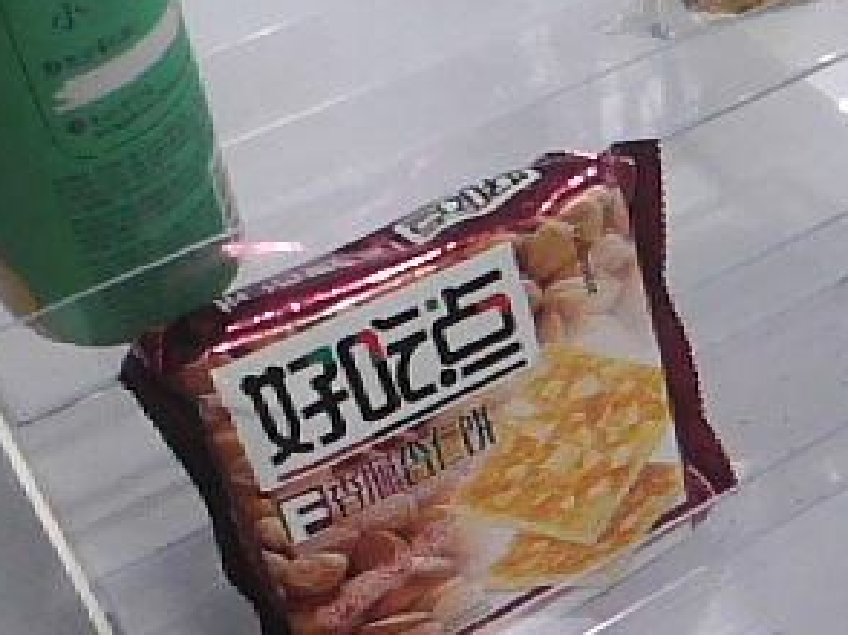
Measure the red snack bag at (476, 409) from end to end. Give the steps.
Real span ~ 13.7 cm
Edge pixels: (217, 528), (676, 318)
Apparent span = sqrt((676 - 217)**2 + (528 - 318)**2) = 505 px
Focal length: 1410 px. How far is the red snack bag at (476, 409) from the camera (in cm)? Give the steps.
Depth = focal length * real span / apparent span = 1410 * 13.7 / 505 = 38.3 cm
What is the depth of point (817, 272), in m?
0.520
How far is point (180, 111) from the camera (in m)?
0.336
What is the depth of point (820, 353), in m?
0.494
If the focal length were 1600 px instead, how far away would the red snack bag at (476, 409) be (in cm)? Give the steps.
Depth = focal length * real span / apparent span = 1600 * 13.7 / 505 = 43.4 cm
